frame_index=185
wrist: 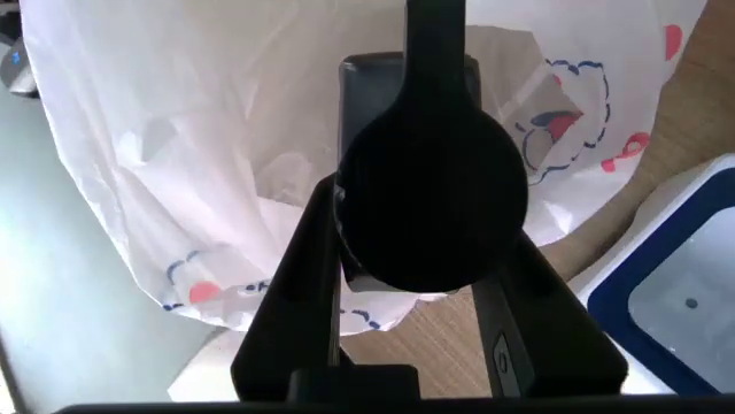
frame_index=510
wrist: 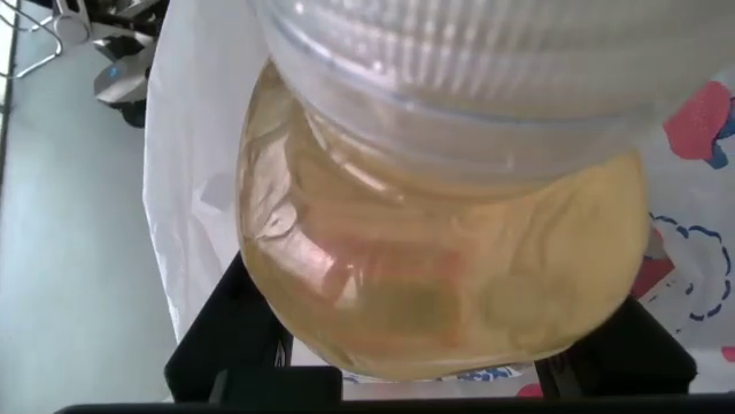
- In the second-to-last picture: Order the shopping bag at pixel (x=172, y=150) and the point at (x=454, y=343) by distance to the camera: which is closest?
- The shopping bag at pixel (x=172, y=150).
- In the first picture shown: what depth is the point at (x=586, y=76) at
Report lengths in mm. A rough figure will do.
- 131mm.
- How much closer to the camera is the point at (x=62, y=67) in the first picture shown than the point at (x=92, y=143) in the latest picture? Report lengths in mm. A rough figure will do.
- 1563mm.
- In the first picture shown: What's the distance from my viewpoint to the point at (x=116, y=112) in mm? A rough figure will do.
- 188mm.
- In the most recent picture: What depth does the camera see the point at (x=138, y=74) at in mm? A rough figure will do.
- 1411mm.
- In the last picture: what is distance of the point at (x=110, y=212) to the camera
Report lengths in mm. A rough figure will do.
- 1512mm.
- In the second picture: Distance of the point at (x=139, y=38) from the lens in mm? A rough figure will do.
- 1545mm.
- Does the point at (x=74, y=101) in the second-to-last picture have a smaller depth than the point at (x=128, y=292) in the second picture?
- Yes.
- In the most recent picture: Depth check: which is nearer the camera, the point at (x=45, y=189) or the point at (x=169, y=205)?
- The point at (x=169, y=205).
